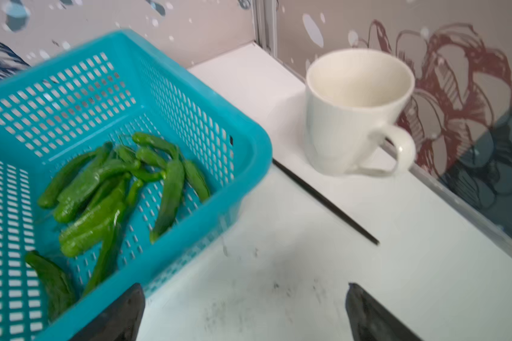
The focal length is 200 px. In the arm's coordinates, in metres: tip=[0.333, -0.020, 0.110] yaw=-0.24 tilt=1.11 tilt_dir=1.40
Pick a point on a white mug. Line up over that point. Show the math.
White mug: pixel (355, 115)
Where the gripper would land: (261, 316)
Gap right in the image: about 0.081 m
Gap up in the image: about 0.109 m
Image right, in the arm's axes = (cos(yaw), sin(yaw)) = (cos(-0.24), sin(-0.24)) = (0.971, -0.238)
Image up, in the arm's axes = (-sin(yaw), cos(yaw)) = (0.238, 0.971)
Move = gap right * image right + gap up * image up = 0.081 * (0.971, -0.238) + 0.109 * (0.238, 0.971) = (0.105, 0.087) m
Goal = tip + move = (0.333, -0.020) + (0.105, 0.087) = (0.438, 0.067) m
Distance to move = sqrt(0.105^2 + 0.087^2) = 0.136 m
Lined up to begin with (within 0.02 m)? 0.136 >= 0.02, so no
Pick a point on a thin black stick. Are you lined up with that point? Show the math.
Thin black stick: pixel (323, 201)
Where the gripper would land: (261, 316)
Gap right in the image: about 0.072 m
Gap up in the image: about 0.098 m
Image right, in the arm's axes = (cos(yaw), sin(yaw)) = (cos(-0.24), sin(-0.24)) = (0.971, -0.238)
Image up, in the arm's axes = (-sin(yaw), cos(yaw)) = (0.238, 0.971)
Move = gap right * image right + gap up * image up = 0.072 * (0.971, -0.238) + 0.098 * (0.238, 0.971) = (0.093, 0.078) m
Goal = tip + move = (0.333, -0.020) + (0.093, 0.078) = (0.426, 0.058) m
Distance to move = sqrt(0.093^2 + 0.078^2) = 0.121 m
Lined up (within 0.02 m)? 0.121 >= 0.02, so no
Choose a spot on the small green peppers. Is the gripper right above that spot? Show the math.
Small green peppers: pixel (107, 193)
Where the gripper would land: (261, 316)
Gap right in the image: about -0.179 m
Gap up in the image: about 0.116 m
Image right, in the arm's axes = (cos(yaw), sin(yaw)) = (cos(-0.24), sin(-0.24)) = (0.971, -0.238)
Image up, in the arm's axes = (-sin(yaw), cos(yaw)) = (0.238, 0.971)
Move = gap right * image right + gap up * image up = -0.179 * (0.971, -0.238) + 0.116 * (0.238, 0.971) = (-0.146, 0.155) m
Goal = tip + move = (0.333, -0.020) + (-0.146, 0.155) = (0.187, 0.135) m
Distance to move = sqrt((-0.146)^2 + 0.155^2) = 0.213 m
Lined up (within 0.02 m)? 0.213 >= 0.02, so no
